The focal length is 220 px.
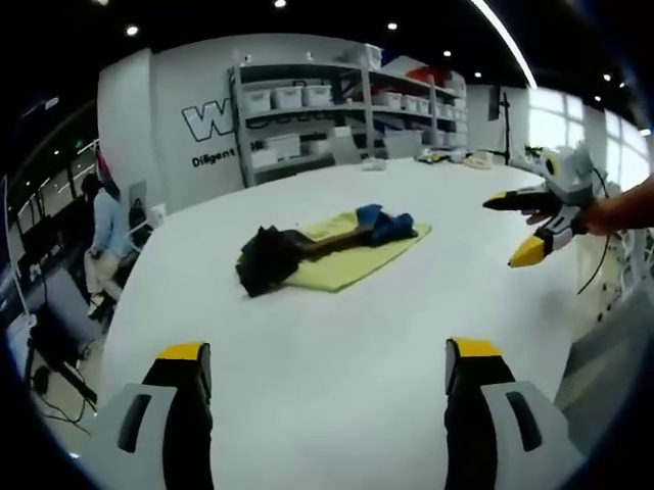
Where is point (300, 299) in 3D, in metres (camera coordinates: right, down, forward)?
(-0.043, 0.078, 0.297)

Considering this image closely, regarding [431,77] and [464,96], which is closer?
[431,77]

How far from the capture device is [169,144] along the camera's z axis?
173.5 centimetres

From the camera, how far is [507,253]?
12.85 inches

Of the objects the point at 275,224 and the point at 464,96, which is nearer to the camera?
the point at 275,224

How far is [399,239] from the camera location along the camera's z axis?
41.3 centimetres

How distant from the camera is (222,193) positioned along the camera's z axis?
2327 millimetres

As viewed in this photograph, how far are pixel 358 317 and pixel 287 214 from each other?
406 mm

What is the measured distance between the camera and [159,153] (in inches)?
65.18

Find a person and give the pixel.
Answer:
(104,230)

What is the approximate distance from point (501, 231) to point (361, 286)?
385mm

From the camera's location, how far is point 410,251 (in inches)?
14.76

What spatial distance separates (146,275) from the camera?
1.236ft

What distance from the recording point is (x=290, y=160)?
6.816ft

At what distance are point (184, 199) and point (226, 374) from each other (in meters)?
2.56

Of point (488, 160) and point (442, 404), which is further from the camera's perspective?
point (488, 160)

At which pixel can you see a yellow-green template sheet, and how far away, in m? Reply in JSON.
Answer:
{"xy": [353, 260], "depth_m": 0.360}

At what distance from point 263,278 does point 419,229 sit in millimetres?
333

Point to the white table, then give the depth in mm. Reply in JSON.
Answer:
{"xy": [337, 357], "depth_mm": 208}

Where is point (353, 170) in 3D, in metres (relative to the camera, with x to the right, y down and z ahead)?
(0.110, -0.371, 1.055)
